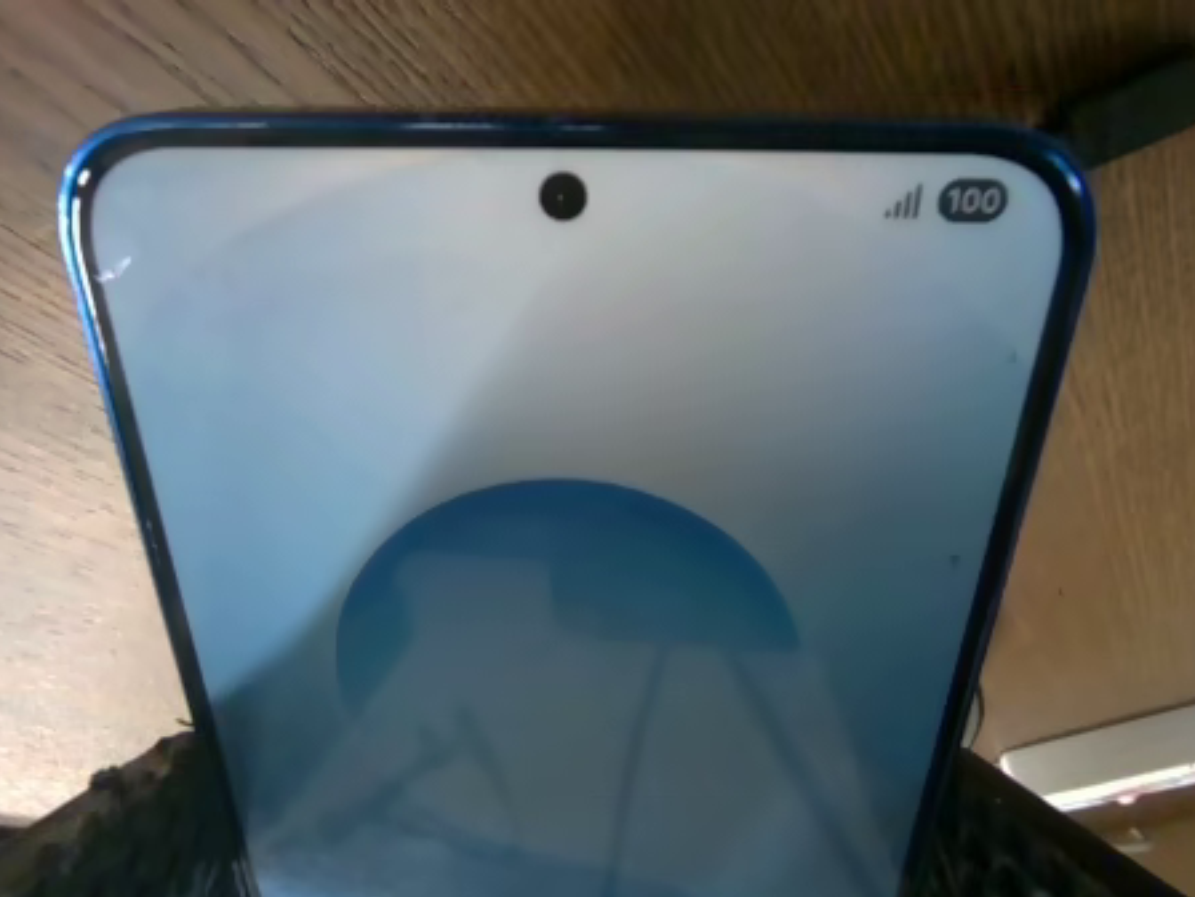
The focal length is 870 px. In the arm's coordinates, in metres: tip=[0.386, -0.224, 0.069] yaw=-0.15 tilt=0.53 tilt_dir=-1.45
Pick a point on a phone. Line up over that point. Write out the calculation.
Phone: pixel (577, 535)
Going straight down, the gripper lands at: (581, 788)
Error right in the picture ≈ 0.002 m
Error up in the picture ≈ 0.032 m
Picture right, in the arm's axes = (cos(yaw), sin(yaw)) = (cos(-0.15), sin(-0.15)) = (0.989, -0.149)
Picture up, in the arm's axes = (-sin(yaw), cos(yaw)) = (0.149, 0.989)
Move = error right × picture right + error up × picture up = 0.002 × (0.989, -0.149) + 0.032 × (0.149, 0.989) = (0.007, 0.031) m
New position = tip + move = (0.386, -0.224) + (0.007, 0.031) = (0.393, -0.193) m
Distance to move = √(0.007² + 0.031²) = 0.032 m
Already lined up (within 0.02 m)? 0.032 ≥ 0.02, so no
